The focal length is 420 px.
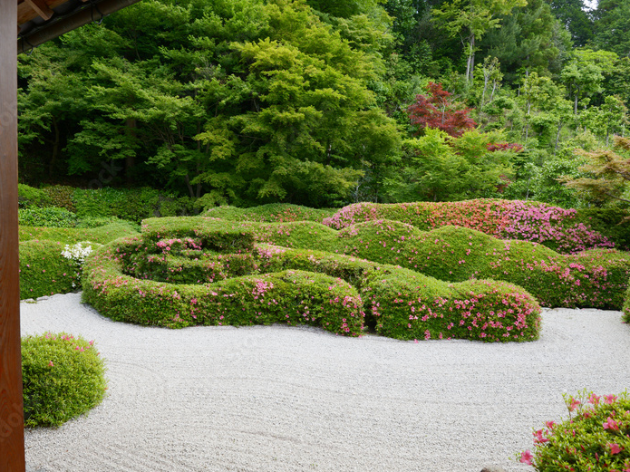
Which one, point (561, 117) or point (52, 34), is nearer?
point (52, 34)

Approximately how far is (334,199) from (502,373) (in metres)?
8.66

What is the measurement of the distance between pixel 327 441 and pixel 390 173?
10231 mm

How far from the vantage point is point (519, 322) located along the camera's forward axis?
511 centimetres

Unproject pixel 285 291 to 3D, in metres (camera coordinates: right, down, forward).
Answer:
(-0.37, 0.68, 5.18)

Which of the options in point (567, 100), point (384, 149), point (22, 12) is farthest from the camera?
point (567, 100)

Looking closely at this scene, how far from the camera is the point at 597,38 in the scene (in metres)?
22.5

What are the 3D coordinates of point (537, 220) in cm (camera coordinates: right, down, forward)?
(408, -27, 840)

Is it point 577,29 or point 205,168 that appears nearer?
point 205,168

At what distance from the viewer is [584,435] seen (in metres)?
1.58

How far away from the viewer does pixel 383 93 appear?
14785 millimetres

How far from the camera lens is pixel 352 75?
38.0 feet

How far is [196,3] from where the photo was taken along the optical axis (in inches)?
465

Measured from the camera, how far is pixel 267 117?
10.5 metres

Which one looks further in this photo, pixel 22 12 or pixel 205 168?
pixel 205 168

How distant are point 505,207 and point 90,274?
7.59 metres

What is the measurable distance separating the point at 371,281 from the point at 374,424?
2638 mm

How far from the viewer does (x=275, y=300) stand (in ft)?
16.9

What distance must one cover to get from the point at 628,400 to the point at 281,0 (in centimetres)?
1196

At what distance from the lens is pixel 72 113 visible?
514 inches

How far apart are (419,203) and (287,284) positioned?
15.3 feet

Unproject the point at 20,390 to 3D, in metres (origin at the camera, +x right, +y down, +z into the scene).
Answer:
(-1.01, 0.53, 1.33)

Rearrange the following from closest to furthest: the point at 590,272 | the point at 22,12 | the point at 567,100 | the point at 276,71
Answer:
the point at 22,12 < the point at 590,272 < the point at 276,71 < the point at 567,100
